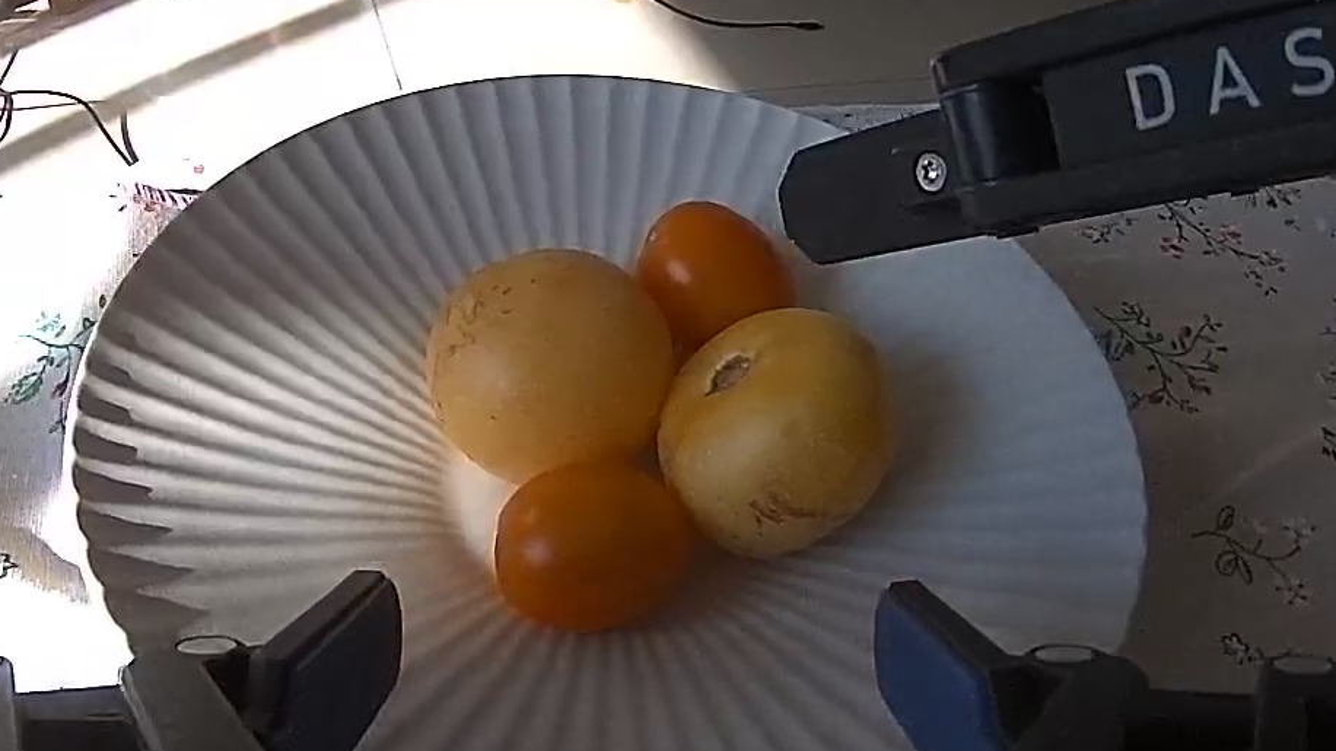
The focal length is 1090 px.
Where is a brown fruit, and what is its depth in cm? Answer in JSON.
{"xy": [553, 359], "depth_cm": 20.6}
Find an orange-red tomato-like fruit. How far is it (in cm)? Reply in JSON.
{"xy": [594, 544], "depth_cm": 18.8}
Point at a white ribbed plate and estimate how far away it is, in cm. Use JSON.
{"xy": [253, 426], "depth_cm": 20.4}
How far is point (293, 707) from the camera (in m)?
0.111
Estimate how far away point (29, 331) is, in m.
0.236
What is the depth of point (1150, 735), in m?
0.089
